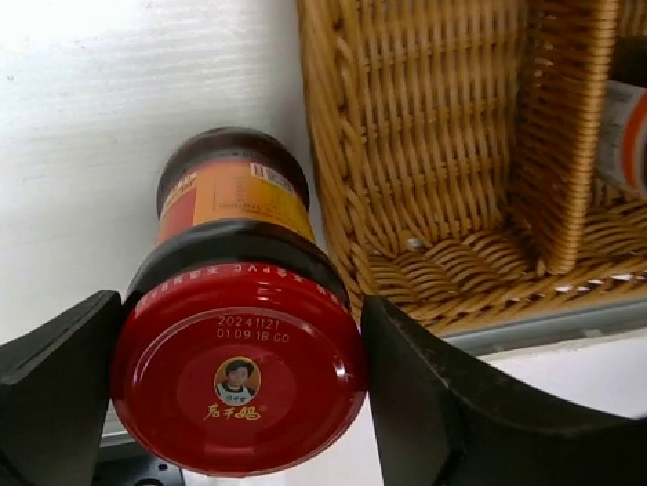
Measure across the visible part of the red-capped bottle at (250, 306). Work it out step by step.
True size ≈ 5.9 cm
Edge pixels: (132, 281), (356, 329)
Apparent size = √((356 − 132)² + (329 − 281)²) = 229 px
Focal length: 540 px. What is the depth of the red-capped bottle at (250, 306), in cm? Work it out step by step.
Distance = focal length × true size ÷ apparent size = 540 × 5.9 ÷ 229 = 13.9 cm
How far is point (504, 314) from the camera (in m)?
0.236
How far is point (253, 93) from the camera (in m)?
0.238
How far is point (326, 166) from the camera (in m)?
0.194
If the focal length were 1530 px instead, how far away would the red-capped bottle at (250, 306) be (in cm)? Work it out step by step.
Distance = focal length × true size ÷ apparent size = 1530 × 5.9 ÷ 229 = 39.4 cm
